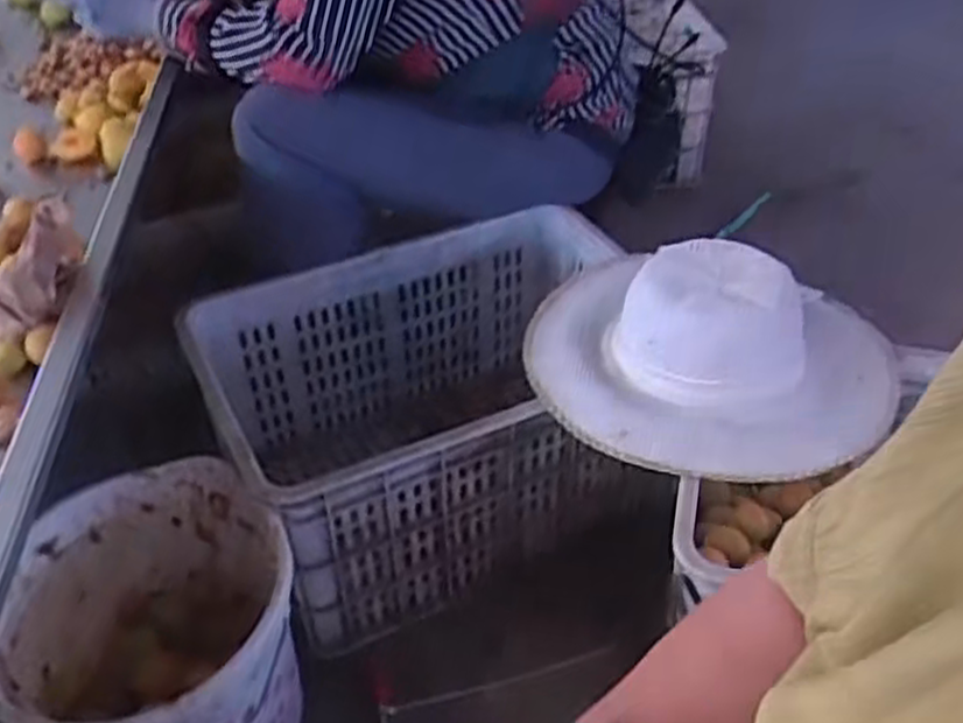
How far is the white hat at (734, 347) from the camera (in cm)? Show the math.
Endpoints: (524, 333), (898, 387)
Real span ≈ 39.5 cm
Apparent span = √((898 − 524)² + (387 − 333)²) = 378 px
Focal length ≈ 930 px
Distance = focal length × real span / apparent span = 930 × 39.5 / 378 = 97.2 cm
